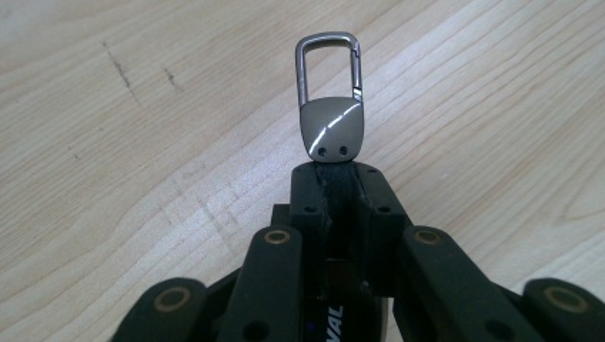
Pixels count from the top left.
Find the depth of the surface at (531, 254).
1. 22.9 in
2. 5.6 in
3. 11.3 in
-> 2
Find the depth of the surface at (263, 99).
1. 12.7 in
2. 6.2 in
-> 2
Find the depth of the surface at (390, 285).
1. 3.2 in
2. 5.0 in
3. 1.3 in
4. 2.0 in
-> 1
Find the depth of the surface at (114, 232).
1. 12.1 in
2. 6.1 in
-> 2
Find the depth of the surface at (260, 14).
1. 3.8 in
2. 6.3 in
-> 2
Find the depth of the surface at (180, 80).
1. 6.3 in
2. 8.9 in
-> 1
